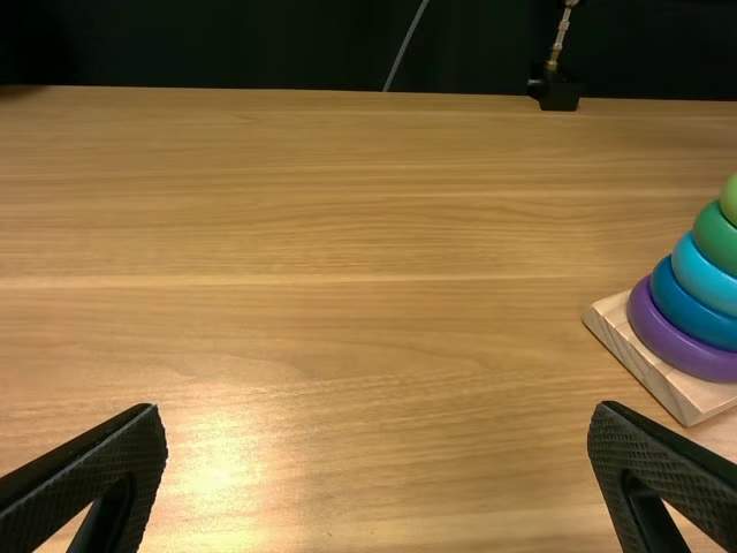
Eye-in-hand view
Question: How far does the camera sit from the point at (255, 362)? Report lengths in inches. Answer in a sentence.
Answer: Seen from the camera, the point at (255, 362) lies at a depth of 10.1 in.

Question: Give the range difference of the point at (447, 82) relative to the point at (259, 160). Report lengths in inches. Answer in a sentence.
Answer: From the viewpoint, the point at (447, 82) is farther than the point at (259, 160) by approximately 5.9 in.

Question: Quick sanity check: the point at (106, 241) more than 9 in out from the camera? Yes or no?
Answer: Yes

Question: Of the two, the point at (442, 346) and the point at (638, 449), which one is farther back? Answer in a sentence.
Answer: From the camera's viewpoint, the farther of the point at (442, 346) and the point at (638, 449) is the point at (442, 346).

